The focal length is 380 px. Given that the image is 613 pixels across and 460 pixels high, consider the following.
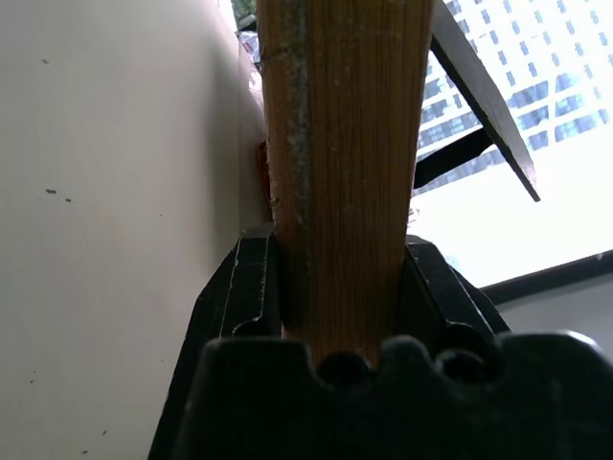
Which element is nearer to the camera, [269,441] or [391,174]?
[269,441]

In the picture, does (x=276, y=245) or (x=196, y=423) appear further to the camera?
(x=276, y=245)

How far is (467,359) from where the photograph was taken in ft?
0.206

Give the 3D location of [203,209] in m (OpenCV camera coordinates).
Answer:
(-0.084, -0.017, 0.324)

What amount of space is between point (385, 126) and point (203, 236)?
256 mm

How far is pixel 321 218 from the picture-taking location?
0.078 metres

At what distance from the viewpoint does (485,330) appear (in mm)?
65

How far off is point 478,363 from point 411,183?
1.45 inches

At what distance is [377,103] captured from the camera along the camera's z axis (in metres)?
0.072

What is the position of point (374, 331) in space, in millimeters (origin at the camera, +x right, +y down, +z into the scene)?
(18, 25, 93)

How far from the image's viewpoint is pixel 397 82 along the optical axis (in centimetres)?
7.2

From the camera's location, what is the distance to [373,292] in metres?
0.087

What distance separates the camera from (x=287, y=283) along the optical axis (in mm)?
88

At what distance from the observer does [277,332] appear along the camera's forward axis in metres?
0.073

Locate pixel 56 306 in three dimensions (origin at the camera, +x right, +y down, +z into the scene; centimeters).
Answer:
(-10.8, 3.4, 16.5)

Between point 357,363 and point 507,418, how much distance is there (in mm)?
23

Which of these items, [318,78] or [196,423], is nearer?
[196,423]

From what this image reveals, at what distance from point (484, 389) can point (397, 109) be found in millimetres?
51

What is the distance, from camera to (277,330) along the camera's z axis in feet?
0.241

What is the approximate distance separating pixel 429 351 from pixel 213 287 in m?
0.042
